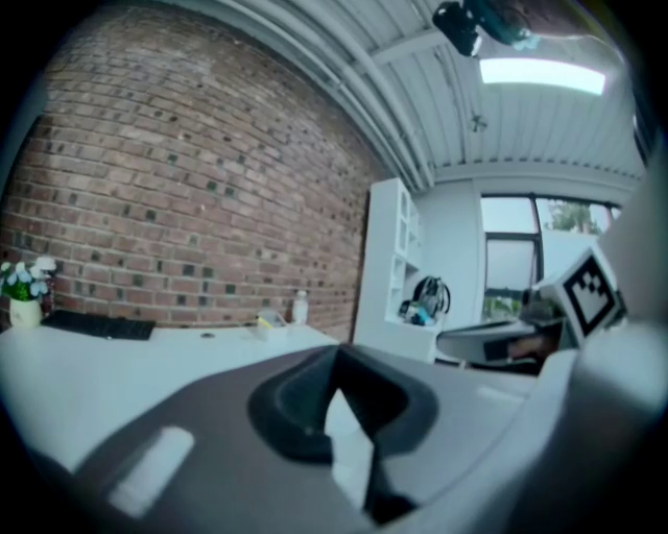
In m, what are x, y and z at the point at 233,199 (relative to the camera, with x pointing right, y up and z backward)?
(-0.429, 0.288, -0.567)

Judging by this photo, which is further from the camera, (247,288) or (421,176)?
(421,176)

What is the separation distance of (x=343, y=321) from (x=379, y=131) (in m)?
1.776

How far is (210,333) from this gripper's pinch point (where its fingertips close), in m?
0.636

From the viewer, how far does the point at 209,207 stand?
1.636ft

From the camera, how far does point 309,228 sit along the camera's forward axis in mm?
889

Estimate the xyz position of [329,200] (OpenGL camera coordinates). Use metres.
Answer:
(-0.038, 0.446, -0.997)

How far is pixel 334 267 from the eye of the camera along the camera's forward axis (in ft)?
3.529

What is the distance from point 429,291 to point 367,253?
2.196ft

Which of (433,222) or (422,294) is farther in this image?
(433,222)

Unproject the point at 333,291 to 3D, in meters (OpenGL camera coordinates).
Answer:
(-0.011, -0.165, -1.080)

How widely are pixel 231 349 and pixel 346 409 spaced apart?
1.266 feet

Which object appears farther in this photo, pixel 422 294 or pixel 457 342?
pixel 422 294

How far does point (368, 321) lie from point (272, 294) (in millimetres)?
752

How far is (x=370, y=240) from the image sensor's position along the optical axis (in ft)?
4.064

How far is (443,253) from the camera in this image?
1.843 meters

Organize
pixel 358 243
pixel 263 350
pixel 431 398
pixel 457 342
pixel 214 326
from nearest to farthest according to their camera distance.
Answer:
1. pixel 431 398
2. pixel 457 342
3. pixel 263 350
4. pixel 214 326
5. pixel 358 243

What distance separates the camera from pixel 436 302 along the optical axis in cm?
122.4

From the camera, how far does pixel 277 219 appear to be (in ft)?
2.407

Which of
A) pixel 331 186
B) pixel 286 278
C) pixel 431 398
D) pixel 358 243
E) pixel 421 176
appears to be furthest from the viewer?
pixel 421 176

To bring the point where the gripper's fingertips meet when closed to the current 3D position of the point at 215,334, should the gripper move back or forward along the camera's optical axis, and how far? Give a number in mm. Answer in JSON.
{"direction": "forward", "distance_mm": 376}

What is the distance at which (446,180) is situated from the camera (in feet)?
6.179

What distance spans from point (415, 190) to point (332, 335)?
228.1 cm

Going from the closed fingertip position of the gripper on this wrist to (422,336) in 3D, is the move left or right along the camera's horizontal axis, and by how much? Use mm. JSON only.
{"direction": "right", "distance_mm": 551}

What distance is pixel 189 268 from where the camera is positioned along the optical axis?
465 mm

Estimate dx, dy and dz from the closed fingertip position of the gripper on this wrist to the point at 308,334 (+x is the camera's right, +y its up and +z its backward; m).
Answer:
(-0.130, -0.253, -0.576)

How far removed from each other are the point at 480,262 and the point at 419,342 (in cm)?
156.3
